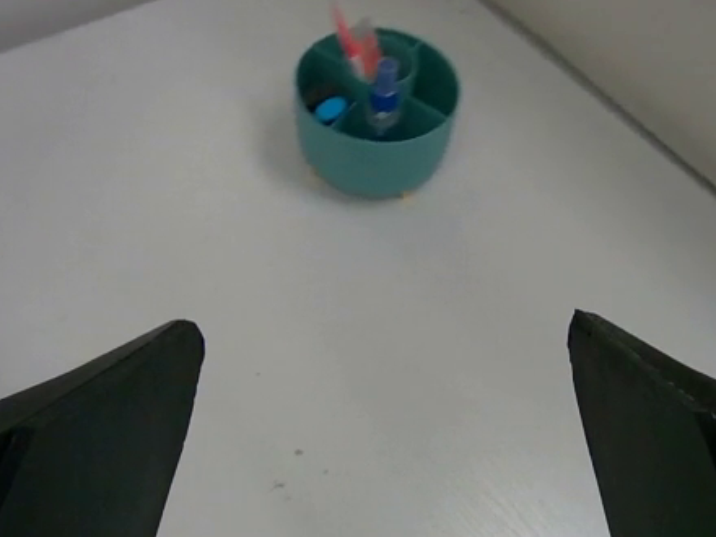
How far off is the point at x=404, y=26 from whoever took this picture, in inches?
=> 29.6 inches
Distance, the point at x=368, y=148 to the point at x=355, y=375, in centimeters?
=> 18.6 centimeters
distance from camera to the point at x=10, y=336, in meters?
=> 0.526 meters
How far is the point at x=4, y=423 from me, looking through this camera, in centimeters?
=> 9.0 centimeters
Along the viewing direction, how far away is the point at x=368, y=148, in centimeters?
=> 53.4 centimeters
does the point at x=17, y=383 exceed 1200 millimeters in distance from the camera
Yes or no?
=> no
